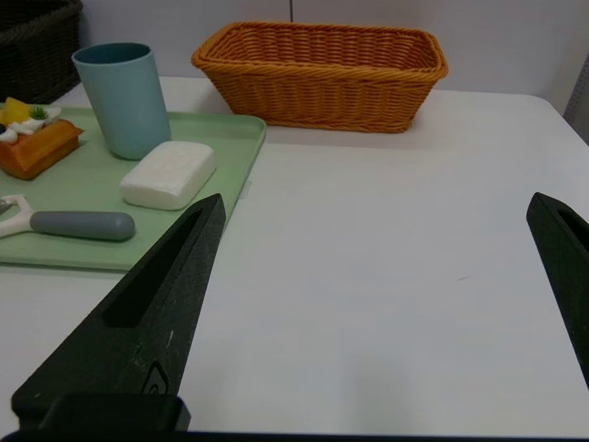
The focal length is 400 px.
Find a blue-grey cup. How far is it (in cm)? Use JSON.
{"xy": [115, 65], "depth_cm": 35.9}
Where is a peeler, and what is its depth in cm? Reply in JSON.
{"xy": [109, 226], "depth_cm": 31.5}
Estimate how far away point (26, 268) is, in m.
0.303
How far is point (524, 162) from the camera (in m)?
0.456
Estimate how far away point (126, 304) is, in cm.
8.0
